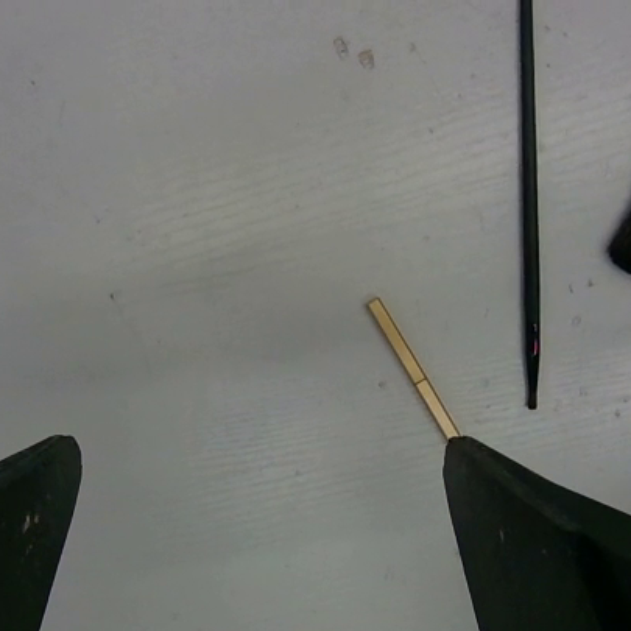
> If the arm on the image's right takes whichever of the two is further right, which does it take, the stick near (412, 366) or the thin black brush near (528, 203)?
the thin black brush
> If the picture were rotated 270 degrees clockwise, would the stick near (412, 366) appear below or above the thin black brush near (528, 203)?
below
> Suppose a haze effect is added that grows stronger toward the top of the picture; which of the thin black brush near (528, 203) or the stick near (412, 366) looks hazier?
the thin black brush
